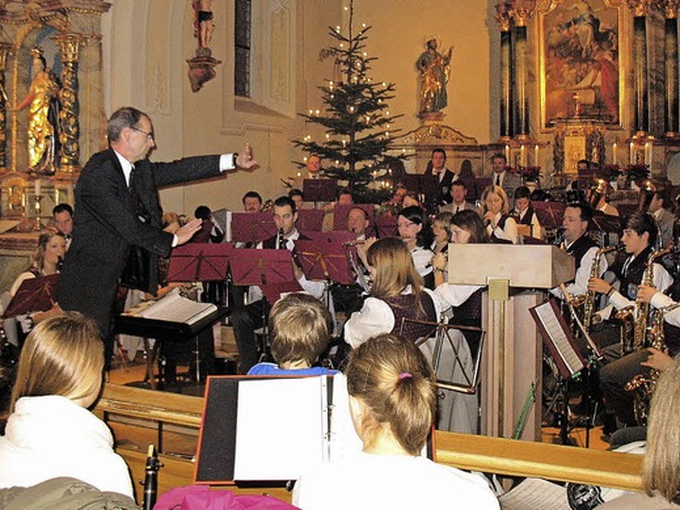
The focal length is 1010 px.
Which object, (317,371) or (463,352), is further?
(463,352)

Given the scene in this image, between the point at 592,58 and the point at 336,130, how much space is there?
5651 mm

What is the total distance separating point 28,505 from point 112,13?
11.4 meters

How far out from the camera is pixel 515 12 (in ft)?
61.5

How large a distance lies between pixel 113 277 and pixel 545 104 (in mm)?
15349

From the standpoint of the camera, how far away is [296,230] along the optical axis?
32.8ft

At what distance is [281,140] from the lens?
16939mm

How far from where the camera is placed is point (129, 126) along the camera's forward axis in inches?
185

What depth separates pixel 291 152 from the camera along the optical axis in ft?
56.9

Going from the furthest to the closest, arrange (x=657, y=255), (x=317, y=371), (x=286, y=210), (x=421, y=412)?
(x=286, y=210)
(x=657, y=255)
(x=317, y=371)
(x=421, y=412)

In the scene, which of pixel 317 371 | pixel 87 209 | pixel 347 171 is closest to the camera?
pixel 317 371

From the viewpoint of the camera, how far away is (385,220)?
33.7 feet

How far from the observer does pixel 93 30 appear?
1223 centimetres

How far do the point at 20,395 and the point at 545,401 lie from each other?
5.05m

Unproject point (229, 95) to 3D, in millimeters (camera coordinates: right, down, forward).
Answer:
(-1677, -2436, 15365)

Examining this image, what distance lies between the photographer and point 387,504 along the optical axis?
7.80 feet

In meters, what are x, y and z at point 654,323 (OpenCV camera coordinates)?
(2.04, 0.44, 6.60)

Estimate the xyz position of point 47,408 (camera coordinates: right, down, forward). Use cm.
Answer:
(-81, 42, 277)

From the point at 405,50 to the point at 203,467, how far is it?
17.5 m

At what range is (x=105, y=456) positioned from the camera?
9.12ft

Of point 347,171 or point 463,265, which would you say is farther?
point 347,171

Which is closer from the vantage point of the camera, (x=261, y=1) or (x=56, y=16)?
(x=56, y=16)

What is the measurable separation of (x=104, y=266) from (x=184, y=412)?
1373 mm
